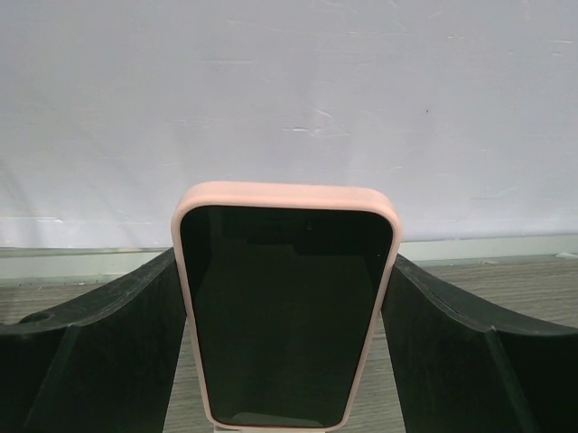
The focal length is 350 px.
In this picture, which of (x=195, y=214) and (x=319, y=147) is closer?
(x=195, y=214)

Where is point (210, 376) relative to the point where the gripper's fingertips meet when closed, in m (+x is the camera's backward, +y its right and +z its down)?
(-0.007, -0.033, 0.053)

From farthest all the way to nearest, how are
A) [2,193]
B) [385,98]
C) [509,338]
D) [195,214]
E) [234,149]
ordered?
[2,193] > [234,149] > [385,98] > [195,214] > [509,338]

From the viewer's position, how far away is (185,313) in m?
0.14

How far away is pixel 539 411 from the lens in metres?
0.06

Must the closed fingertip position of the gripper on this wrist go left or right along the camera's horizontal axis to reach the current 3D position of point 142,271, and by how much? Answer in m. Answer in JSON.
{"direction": "left", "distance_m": 0.045}

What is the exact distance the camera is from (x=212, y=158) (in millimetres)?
270

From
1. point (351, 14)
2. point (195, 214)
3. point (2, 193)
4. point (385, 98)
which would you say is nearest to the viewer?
point (195, 214)

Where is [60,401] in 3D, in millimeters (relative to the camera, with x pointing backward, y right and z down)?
(-67, -44, 35)

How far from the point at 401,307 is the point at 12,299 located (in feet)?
0.97

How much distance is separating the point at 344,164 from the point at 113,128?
17.3cm

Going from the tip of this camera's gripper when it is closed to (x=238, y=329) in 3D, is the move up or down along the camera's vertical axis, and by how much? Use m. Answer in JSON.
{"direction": "down", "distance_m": 0.026}

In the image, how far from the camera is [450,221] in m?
0.34

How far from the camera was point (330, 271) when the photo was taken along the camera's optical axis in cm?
12.0

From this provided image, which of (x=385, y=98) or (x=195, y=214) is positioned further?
(x=385, y=98)

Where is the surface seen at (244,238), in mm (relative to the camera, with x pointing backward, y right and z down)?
(-111, -14, 7)

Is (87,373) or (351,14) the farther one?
(351,14)

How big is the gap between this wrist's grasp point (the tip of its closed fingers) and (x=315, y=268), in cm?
3.2

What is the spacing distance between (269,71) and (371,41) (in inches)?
2.50

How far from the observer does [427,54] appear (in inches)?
8.48

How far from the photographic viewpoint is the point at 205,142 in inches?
10.21

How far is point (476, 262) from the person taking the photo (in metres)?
0.32

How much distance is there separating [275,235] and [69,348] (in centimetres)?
6.1

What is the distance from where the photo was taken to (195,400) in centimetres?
23.6

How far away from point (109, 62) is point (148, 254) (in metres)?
0.17

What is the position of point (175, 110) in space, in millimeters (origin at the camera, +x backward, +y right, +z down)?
(-239, -78, -72)

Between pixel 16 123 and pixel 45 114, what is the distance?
24 mm
